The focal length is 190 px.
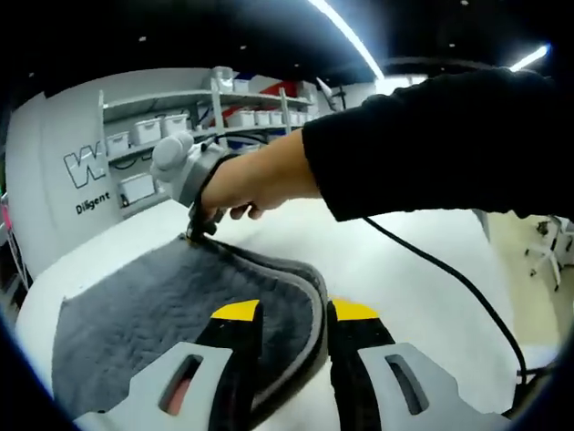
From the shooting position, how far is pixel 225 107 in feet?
9.196

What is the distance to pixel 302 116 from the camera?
3705 mm

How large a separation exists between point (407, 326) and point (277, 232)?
250 mm

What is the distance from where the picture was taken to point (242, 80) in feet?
7.946

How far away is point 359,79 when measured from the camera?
417.3 centimetres

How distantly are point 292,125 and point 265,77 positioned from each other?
1.412 meters

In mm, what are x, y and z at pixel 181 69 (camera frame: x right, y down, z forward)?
(-1676, -2290, 2054)

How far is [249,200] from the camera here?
203 millimetres

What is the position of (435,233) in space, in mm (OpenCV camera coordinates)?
(220, 27, 226)

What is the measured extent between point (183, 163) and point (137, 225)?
591mm

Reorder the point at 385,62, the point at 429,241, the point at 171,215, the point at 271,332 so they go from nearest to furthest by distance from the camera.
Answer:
the point at 271,332, the point at 429,241, the point at 171,215, the point at 385,62

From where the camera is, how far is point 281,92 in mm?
3022

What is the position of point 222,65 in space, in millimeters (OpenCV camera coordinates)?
(-1155, -2650, 2516)

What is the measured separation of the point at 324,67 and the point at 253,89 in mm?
1819

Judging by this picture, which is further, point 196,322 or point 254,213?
point 254,213

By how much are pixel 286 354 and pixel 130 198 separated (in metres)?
2.391

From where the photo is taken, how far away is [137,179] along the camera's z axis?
169.9 centimetres

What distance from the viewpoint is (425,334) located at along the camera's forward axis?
0.335 feet

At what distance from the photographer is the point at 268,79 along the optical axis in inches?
139.50

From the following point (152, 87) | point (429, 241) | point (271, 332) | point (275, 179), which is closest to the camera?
point (271, 332)

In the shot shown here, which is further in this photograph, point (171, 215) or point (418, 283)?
point (171, 215)

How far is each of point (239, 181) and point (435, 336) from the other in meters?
0.229

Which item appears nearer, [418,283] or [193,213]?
[418,283]
